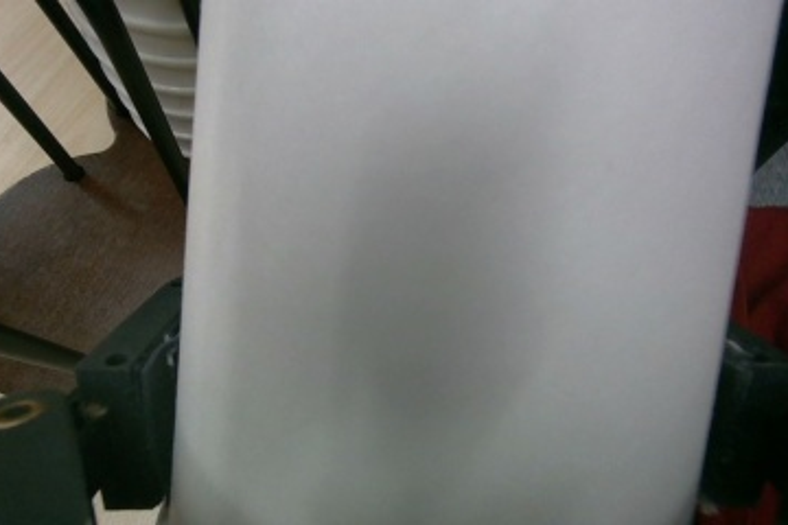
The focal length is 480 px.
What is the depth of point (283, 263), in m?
0.06
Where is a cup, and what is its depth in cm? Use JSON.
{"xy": [469, 263], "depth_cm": 5.3}
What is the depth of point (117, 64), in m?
0.11
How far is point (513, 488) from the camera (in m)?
0.06
